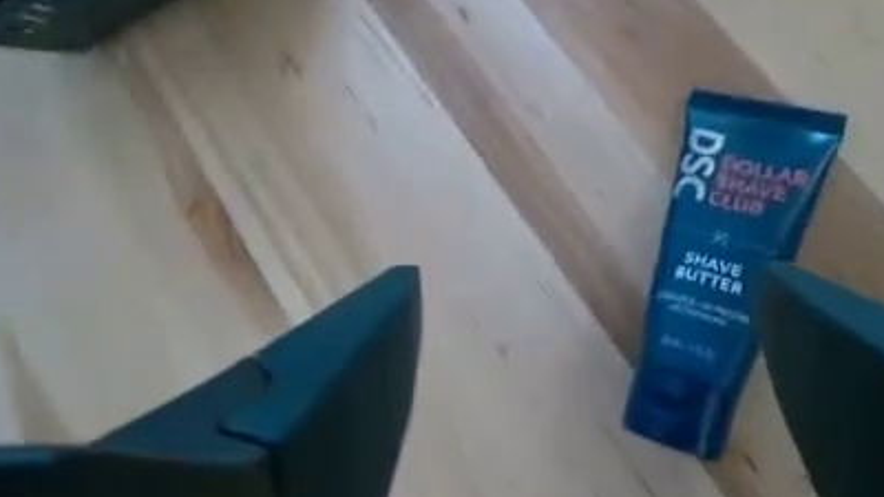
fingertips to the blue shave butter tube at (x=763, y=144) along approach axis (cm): 10.0
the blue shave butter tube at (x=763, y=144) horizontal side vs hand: right
